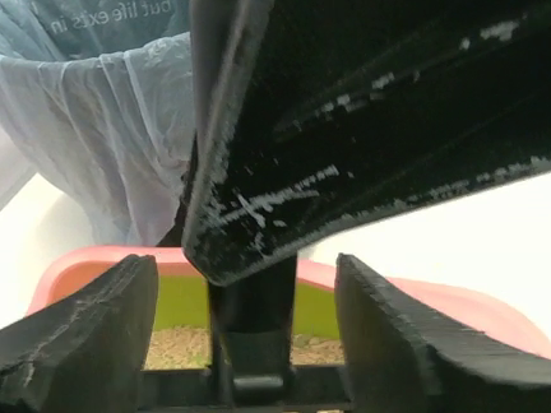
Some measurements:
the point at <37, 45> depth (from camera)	36.3 cm
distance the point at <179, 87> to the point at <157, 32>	23.1 cm
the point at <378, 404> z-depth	10.0 cm
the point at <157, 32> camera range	45.6 cm
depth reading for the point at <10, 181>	59.4 cm
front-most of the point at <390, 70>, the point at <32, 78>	the point at <390, 70>
